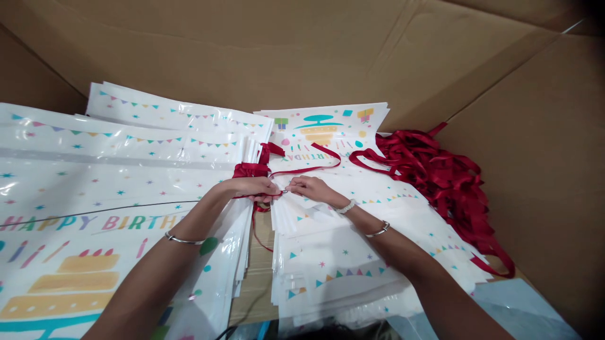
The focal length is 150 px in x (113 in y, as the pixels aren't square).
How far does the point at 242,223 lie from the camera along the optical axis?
314 millimetres

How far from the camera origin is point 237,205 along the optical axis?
1.087ft

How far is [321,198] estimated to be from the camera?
0.32 metres

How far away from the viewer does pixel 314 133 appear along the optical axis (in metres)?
0.52

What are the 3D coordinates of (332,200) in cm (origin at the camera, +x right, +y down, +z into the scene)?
(6.8, 8.5, 31.9)

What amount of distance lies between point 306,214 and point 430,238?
0.980 feet

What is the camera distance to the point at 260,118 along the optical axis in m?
0.41

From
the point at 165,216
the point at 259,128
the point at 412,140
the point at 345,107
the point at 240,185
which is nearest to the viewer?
the point at 240,185

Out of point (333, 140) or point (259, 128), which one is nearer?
point (259, 128)

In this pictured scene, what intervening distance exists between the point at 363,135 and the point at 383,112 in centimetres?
11.4

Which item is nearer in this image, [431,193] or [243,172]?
[243,172]

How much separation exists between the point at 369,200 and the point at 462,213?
0.27 m

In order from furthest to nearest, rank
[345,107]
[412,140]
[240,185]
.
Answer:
[412,140] → [345,107] → [240,185]

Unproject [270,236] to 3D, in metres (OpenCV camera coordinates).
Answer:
(-0.066, 0.192, 0.326)

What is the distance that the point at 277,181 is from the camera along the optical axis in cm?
38.7

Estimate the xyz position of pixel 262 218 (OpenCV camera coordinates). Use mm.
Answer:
(-91, 150, 351)

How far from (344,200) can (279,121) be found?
14.89 inches

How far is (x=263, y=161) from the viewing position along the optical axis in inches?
16.24

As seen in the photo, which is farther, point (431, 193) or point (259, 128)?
point (431, 193)

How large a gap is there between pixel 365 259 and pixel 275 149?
0.41 m

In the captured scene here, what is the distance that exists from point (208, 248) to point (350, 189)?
353 millimetres

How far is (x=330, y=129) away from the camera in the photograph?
0.52 metres

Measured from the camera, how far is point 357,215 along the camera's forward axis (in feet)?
0.99
